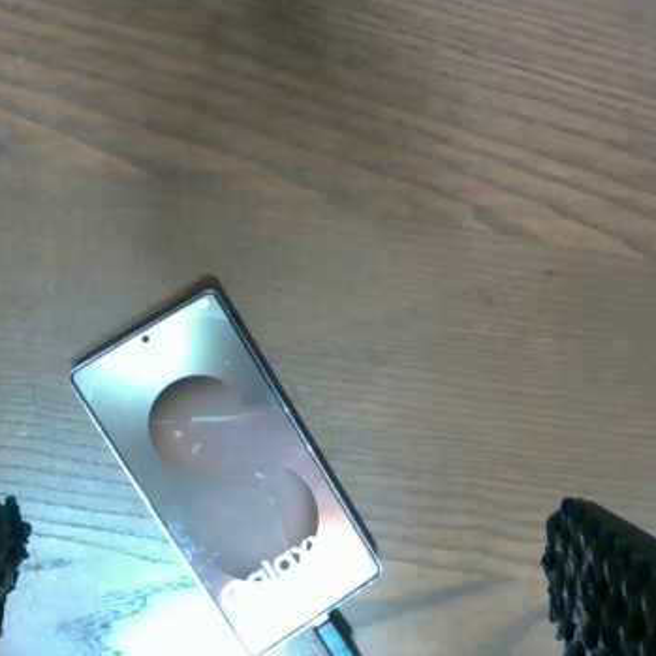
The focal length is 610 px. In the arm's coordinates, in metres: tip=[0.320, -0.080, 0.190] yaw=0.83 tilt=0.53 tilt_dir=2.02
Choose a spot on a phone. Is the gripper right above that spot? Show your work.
Phone: pixel (179, 391)
Spot straight below the gripper: (197, 404)
Offset right in the image ≈ -0.008 m
Offset up in the image ≈ 0.005 m
Image right, in the arm's axes = (cos(yaw), sin(yaw)) = (cos(0.83), sin(0.83)) = (0.675, 0.738)
Image up, in the arm's axes = (-sin(yaw), cos(yaw)) = (-0.738, 0.675)
Move = offset right × image right + offset up × image up = -0.008 × (0.675, 0.738) + 0.005 × (-0.738, 0.675) = (-0.009, -0.003) m
Target = tip + move = (0.320, -0.080) + (-0.009, -0.003) = (0.311, -0.083) m
Length of the move = √((-0.009)² + (-0.003)²) = 0.009 m
Lined up (within 0.02 m)? 0.009 < 0.02, so yes
